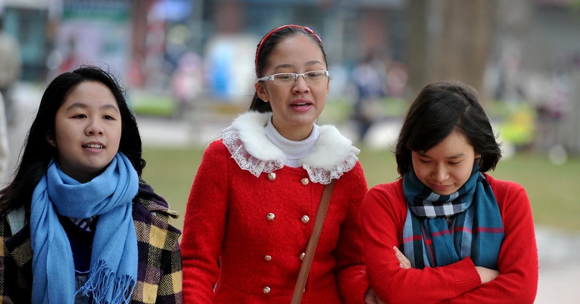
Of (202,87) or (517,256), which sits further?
(202,87)

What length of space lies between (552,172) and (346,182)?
17.8 meters

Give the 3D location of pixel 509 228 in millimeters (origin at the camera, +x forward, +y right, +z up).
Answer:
(5266, 748, -262)

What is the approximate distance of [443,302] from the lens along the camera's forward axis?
5.16 meters

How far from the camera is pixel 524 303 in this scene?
16.9 ft

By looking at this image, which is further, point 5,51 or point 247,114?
point 5,51

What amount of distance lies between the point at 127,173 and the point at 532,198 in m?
13.7

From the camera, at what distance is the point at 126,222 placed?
5.12 metres

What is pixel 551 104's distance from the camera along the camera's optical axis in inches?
1251

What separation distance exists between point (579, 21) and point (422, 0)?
4397 cm

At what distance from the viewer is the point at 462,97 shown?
17.6ft

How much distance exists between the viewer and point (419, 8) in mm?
34000

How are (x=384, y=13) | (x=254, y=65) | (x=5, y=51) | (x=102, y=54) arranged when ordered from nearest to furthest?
(x=254, y=65), (x=5, y=51), (x=102, y=54), (x=384, y=13)

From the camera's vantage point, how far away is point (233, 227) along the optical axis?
5.77 metres

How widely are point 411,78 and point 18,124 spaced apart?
36.2 feet

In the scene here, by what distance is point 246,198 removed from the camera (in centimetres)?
573

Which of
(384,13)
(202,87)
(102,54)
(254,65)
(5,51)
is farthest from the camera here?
(384,13)

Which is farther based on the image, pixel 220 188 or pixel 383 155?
pixel 383 155

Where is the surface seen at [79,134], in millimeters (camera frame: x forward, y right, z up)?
(5156, -701, 59)

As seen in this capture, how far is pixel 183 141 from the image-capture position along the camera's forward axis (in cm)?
2934

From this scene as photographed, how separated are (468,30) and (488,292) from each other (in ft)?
70.0

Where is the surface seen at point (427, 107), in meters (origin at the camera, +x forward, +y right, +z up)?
(5.32, 0.47, 0.15)

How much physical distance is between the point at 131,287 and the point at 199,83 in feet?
126
